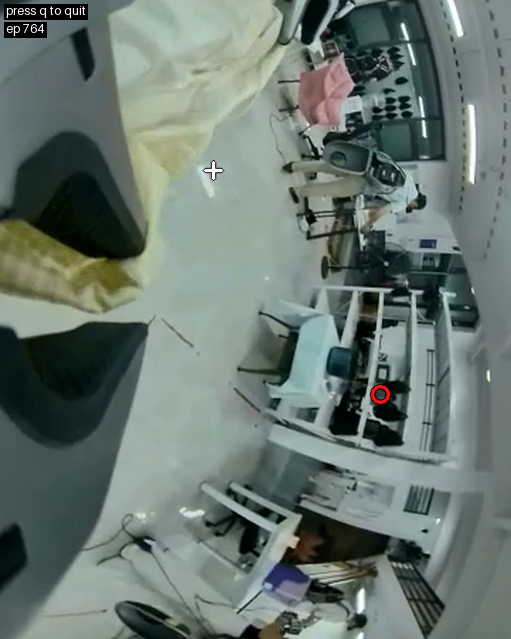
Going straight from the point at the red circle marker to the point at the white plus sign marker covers 2.6 m.
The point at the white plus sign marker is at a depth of 1.2 m.
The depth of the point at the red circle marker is 2.0 m.
